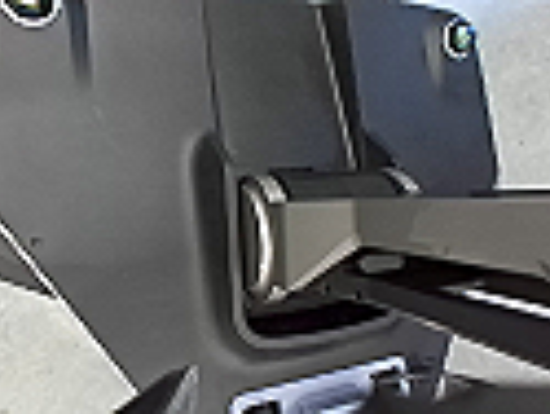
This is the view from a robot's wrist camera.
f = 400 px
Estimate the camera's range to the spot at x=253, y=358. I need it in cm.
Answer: 40.7
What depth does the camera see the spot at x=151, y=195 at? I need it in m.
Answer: 0.389
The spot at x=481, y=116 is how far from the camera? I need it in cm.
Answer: 60.1
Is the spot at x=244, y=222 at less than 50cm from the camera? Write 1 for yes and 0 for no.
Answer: 1
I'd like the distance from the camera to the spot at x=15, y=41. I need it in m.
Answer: 0.356
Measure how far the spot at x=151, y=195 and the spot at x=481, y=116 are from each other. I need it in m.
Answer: 0.488
